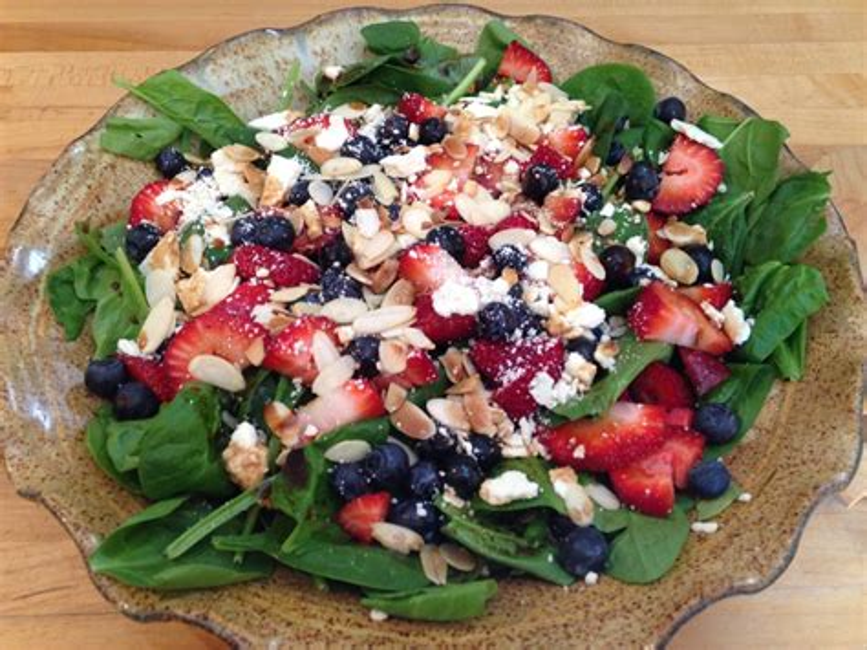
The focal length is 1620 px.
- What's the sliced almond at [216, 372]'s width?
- roughly 9 mm
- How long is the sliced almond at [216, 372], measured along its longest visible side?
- roughly 18 mm
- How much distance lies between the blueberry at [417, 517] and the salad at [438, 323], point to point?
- roughly 65 mm
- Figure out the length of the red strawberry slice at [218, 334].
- roughly 40 mm
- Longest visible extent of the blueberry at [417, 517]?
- roughly 15 mm
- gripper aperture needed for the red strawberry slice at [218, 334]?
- roughly 21 mm
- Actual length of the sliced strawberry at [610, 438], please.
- roughly 36 mm
